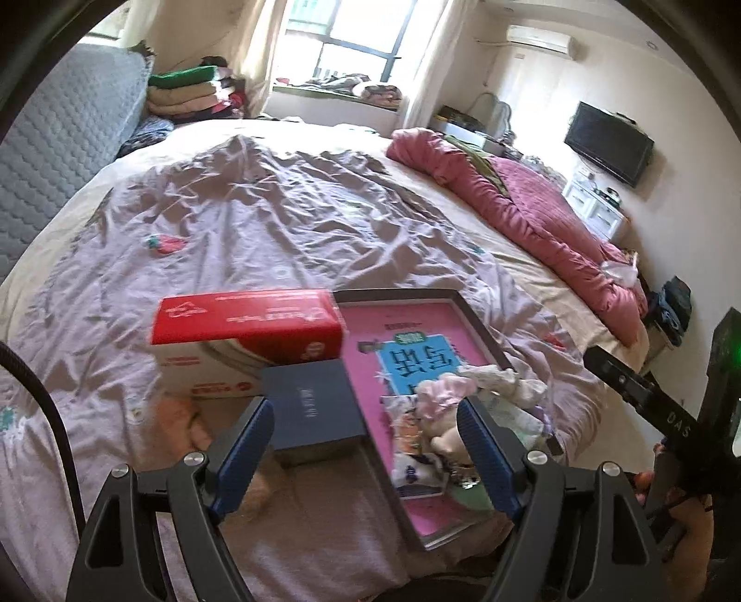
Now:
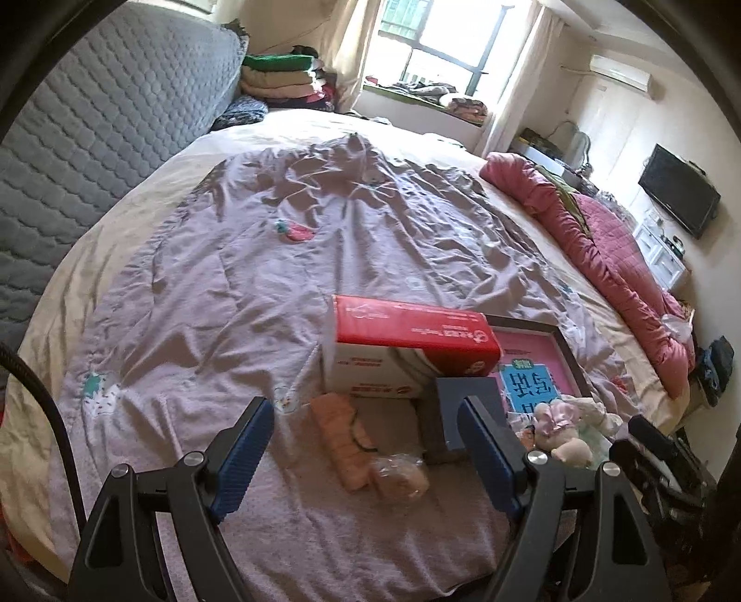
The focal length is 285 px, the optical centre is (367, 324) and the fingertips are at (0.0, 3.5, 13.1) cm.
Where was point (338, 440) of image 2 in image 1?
[179, 445]
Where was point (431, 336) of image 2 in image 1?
[249, 323]
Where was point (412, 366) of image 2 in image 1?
[232, 358]
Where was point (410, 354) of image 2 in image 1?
[223, 345]
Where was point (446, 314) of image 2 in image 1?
[276, 297]
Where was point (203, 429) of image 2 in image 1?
[77, 444]
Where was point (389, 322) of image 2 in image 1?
[206, 315]
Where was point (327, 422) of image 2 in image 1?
[169, 427]
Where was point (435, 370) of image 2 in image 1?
[261, 360]
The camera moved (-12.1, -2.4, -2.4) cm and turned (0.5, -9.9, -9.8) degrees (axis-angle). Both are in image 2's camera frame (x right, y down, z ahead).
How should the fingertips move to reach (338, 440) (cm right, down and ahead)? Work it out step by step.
In image 1: (179, 445)
Lens distortion: too large to triangulate
Depth by eye ~ 24.7 cm
Right of the camera ~ -2.7 cm
Down from the camera ~ 10.8 cm
Offset = (right, down, depth) - fingertips = (-2.7, 10.8, 24.7) - (0.0, 3.5, 13.1) = (-2.7, 7.3, 11.6) cm
If I closed now, would that point be between the fingertips? no
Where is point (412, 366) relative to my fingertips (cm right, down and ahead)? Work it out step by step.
In image 1: (232, 358)
Lens distortion: too large to triangulate
Depth by eye ~ 26.5 cm
Right of the camera = (x - centre x) * depth / focal length = (412 - 367) * 26.5 / 285 = 4.2 cm
Down from the camera = (y - centre y) * depth / focal length = (366 - 324) * 26.5 / 285 = 3.9 cm
Offset = (right, down, depth) - fingertips = (4.2, 3.9, 26.5) - (0.0, 3.5, 13.1) = (4.2, 0.4, 13.4) cm
If I closed now, would that point be between the fingertips? no
